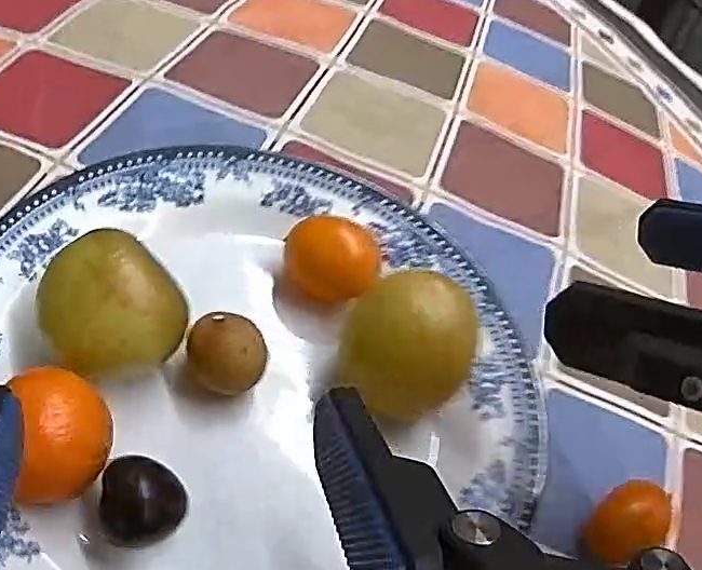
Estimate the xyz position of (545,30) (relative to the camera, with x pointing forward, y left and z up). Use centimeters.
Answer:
(48.2, -16.3, 19.1)

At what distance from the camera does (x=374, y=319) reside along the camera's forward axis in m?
0.209

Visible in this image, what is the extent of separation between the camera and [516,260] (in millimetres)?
305

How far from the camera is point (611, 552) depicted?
20.8 cm

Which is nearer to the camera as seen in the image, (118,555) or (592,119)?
(118,555)

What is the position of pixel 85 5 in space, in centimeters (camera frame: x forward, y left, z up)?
(35.1, 15.4, 17.0)

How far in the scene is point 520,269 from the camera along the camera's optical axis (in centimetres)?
30.2

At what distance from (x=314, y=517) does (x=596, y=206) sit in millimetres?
238

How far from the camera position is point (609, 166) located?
1.250ft

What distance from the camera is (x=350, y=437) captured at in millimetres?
102

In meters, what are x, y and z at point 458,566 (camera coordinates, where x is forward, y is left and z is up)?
(0.078, -0.015, -0.035)

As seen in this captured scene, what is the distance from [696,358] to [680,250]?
0.234ft

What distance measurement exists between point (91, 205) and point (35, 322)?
0.056 m

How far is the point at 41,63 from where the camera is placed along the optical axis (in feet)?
1.010

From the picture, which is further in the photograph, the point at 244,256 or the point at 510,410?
the point at 244,256

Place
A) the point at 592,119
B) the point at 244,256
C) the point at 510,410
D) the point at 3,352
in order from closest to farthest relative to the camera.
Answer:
the point at 3,352 → the point at 510,410 → the point at 244,256 → the point at 592,119

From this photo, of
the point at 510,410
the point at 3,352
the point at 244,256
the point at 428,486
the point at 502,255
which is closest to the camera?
the point at 428,486

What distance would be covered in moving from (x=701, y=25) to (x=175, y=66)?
4.593 feet

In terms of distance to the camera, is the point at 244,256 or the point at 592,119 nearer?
the point at 244,256

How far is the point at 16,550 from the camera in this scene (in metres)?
0.161

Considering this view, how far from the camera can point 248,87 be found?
1.094ft

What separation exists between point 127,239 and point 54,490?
0.081 metres

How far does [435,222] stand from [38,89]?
0.669 ft
